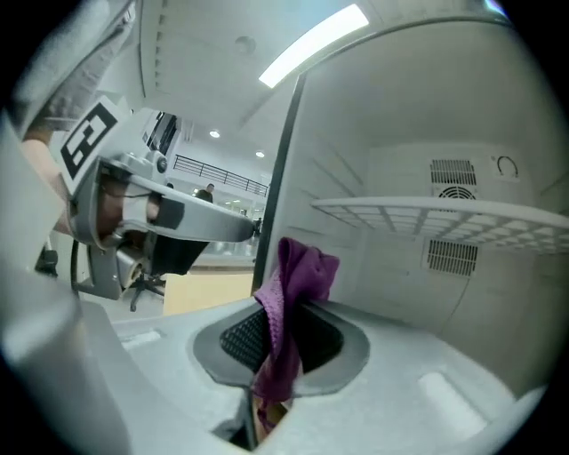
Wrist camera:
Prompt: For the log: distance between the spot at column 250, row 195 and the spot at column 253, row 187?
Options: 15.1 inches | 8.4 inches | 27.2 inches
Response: 15.1 inches

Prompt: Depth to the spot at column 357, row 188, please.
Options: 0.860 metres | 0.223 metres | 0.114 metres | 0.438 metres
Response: 0.223 metres

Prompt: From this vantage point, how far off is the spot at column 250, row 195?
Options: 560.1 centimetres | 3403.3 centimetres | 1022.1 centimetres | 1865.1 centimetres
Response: 560.1 centimetres

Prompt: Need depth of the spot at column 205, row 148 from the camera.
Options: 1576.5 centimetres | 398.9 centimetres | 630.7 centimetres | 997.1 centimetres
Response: 398.9 centimetres

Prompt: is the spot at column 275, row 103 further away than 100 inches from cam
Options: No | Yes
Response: No

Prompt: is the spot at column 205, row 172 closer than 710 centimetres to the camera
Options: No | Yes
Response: Yes

